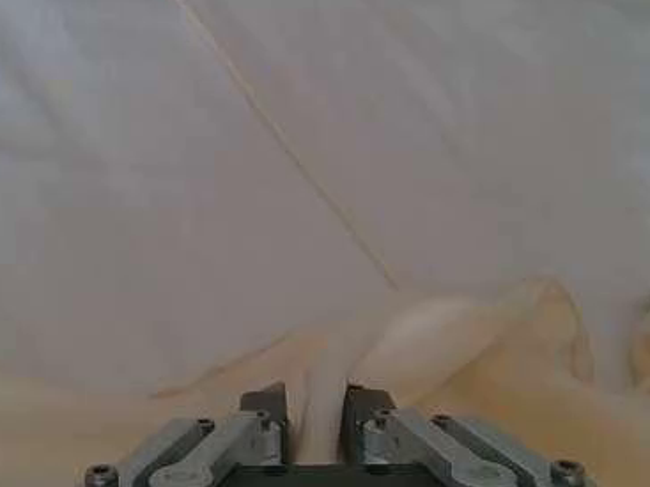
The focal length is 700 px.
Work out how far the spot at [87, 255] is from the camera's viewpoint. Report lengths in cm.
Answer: 25.4
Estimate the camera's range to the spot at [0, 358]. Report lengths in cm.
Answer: 22.2
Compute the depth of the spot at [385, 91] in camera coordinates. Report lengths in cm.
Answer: 38.6
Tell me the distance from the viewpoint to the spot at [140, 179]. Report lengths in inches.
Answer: 11.1
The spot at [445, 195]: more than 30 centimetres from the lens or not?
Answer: yes
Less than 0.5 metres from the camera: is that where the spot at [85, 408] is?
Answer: yes
